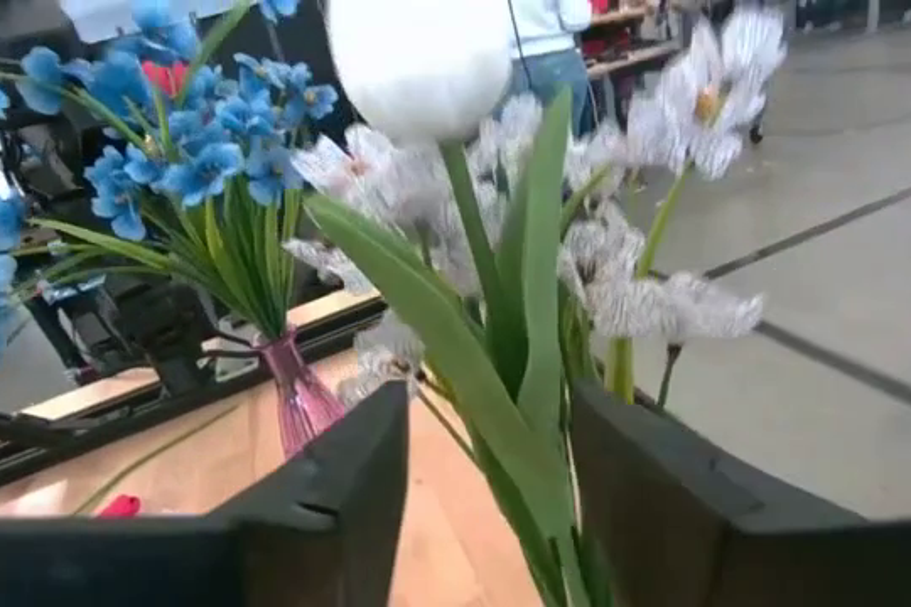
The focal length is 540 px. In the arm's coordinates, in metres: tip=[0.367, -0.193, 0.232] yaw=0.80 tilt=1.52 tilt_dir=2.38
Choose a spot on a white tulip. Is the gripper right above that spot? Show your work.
White tulip: pixel (417, 49)
Where the gripper would land: (495, 403)
Offset right in the image ~ 0.001 m
Offset up in the image ~ 0.011 m
Image right, in the arm's axes = (cos(yaw), sin(yaw)) = (cos(0.80), sin(0.80)) = (0.697, 0.717)
Image up, in the arm's axes = (-sin(yaw), cos(yaw)) = (-0.717, 0.697)
Move = offset right * image right + offset up * image up = 0.001 * (0.697, 0.717) + 0.011 * (-0.717, 0.697) = (-0.007, 0.008) m
Target = tip + move = (0.367, -0.193) + (-0.007, 0.008) = (0.360, -0.185) m
Distance to move = sqrt((-0.007)**2 + 0.008**2) = 0.011 m
Lined up (within 0.02 m)? 0.011 < 0.02, so yes
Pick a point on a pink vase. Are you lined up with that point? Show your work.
Pink vase: pixel (309, 405)
Where the gripper would land: (495, 403)
Offset right in the image ~ -0.148 m
Offset up in the image ~ 0.250 m
Image right, in the arm's axes = (cos(yaw), sin(yaw)) = (cos(0.80), sin(0.80)) = (0.697, 0.717)
Image up, in the arm's axes = (-sin(yaw), cos(yaw)) = (-0.717, 0.697)
Move = offset right * image right + offset up * image up = -0.148 * (0.697, 0.717) + 0.250 * (-0.717, 0.697) = (-0.282, 0.068) m
Target = tip + move = (0.367, -0.193) + (-0.282, 0.068) = (0.085, -0.125) m
Distance to move = sqrt((-0.282)**2 + 0.068**2) = 0.290 m
Lined up (within 0.02 m)? 0.290 >= 0.02, so no
